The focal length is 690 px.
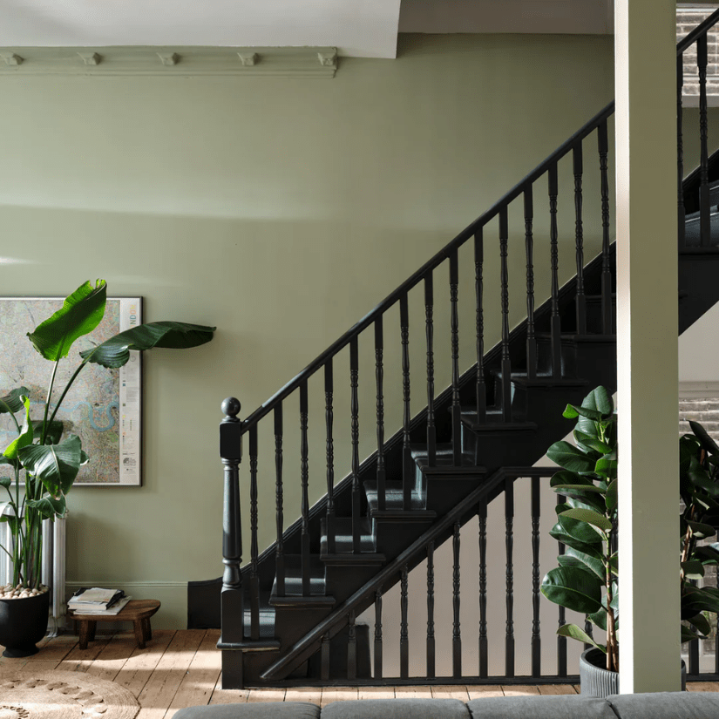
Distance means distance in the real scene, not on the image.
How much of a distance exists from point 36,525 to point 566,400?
9.15ft

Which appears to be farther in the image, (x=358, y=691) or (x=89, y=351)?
(x=89, y=351)

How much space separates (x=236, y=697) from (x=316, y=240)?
2.49m

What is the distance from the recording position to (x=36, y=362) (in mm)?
4113

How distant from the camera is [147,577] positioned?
13.5 ft

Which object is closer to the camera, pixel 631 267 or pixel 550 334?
pixel 631 267

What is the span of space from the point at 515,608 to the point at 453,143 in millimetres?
2819

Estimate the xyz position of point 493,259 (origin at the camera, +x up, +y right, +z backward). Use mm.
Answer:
(603, 807, -4152)

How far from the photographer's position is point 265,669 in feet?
10.3

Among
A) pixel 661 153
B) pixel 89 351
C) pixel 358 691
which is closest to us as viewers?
pixel 661 153

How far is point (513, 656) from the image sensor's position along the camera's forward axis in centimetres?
321

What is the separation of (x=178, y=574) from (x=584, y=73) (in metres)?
3.88

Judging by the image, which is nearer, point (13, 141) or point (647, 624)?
point (647, 624)

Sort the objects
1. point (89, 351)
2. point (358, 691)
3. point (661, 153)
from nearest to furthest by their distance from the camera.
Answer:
point (661, 153), point (358, 691), point (89, 351)

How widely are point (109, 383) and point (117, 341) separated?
44 cm

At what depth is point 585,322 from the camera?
124 inches

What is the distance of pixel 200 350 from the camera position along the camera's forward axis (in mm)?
4133

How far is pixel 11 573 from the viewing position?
3.85m

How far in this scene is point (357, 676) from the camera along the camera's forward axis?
10.7 feet

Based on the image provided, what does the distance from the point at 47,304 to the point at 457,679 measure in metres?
3.07

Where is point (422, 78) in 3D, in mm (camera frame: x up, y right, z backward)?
(1698, 380, -4180)

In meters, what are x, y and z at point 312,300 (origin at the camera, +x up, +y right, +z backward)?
(0.36, -0.28, -4.17)

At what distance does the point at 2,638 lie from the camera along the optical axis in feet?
11.6
